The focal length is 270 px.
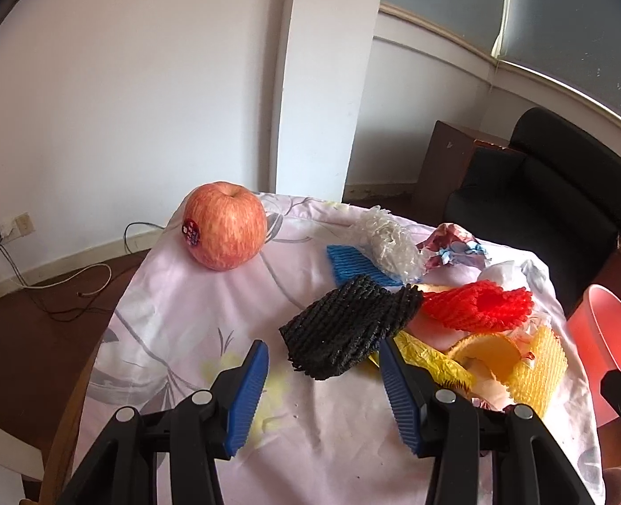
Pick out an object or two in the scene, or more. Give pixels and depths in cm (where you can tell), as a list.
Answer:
- black foam net (350, 326)
- red apple (223, 230): 21.8 cm
- red foam net (478, 307)
- blue net (354, 266)
- pink floral cloth (328, 455): 13.9 cm
- dark wooden side table (452, 161): 80.3 cm

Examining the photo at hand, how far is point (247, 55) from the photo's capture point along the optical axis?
0.68 meters

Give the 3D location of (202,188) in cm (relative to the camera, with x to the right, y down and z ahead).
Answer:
(-9.6, -5.7, 22.6)

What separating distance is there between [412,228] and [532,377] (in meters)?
0.22

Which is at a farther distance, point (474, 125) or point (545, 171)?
point (474, 125)

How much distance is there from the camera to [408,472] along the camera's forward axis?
0.13 metres

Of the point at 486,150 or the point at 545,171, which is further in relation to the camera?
the point at 545,171

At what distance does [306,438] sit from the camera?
0.480ft

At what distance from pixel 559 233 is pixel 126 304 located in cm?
127.9

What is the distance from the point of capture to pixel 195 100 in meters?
0.72

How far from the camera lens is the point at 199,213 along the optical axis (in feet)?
0.71

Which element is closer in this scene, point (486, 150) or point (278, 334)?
point (278, 334)

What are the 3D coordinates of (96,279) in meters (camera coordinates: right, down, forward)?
(-0.828, 0.079, 0.815)

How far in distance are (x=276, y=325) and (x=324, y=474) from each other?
121 mm

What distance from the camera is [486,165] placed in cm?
79.6

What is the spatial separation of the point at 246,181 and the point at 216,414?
98.8cm

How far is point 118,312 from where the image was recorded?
190mm

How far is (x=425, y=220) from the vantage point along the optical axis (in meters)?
0.97
